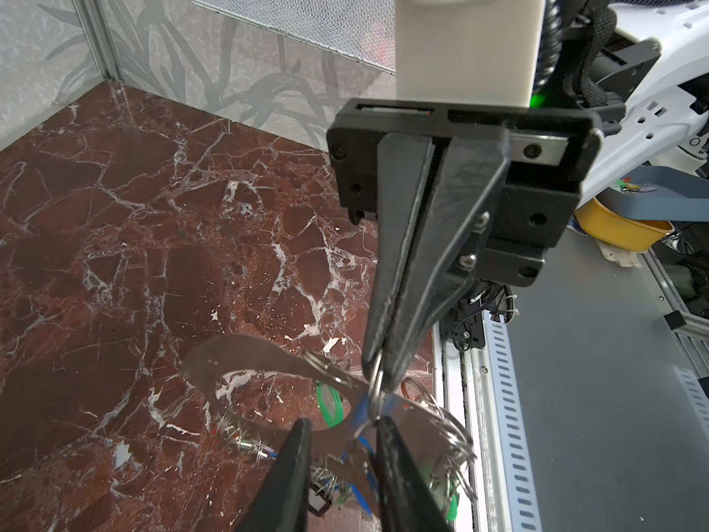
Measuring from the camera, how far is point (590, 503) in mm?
386

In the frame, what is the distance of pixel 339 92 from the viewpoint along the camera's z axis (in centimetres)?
62.1

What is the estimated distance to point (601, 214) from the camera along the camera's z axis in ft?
2.113

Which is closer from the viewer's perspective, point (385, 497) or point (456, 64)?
point (385, 497)

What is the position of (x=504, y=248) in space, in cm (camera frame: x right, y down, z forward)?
(6.7, -0.7, 13.7)

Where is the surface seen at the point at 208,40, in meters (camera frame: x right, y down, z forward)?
(-0.290, -0.417, 0.578)

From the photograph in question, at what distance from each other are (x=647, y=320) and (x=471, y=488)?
524 mm

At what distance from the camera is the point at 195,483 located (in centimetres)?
29.3

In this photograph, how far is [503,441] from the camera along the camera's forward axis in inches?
15.73

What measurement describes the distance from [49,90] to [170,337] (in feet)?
1.762

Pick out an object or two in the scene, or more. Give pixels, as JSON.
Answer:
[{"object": "small ring", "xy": [375, 384]}, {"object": "keyring", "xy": [243, 354]}, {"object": "many little rings", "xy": [450, 428]}]

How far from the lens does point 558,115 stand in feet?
0.364

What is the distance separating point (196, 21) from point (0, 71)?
1.034 ft

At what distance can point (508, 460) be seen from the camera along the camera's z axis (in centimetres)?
38.7

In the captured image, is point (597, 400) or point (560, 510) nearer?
point (560, 510)

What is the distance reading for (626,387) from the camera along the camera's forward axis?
503mm

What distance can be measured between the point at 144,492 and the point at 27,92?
0.641 metres

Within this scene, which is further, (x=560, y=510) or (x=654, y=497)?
(x=654, y=497)
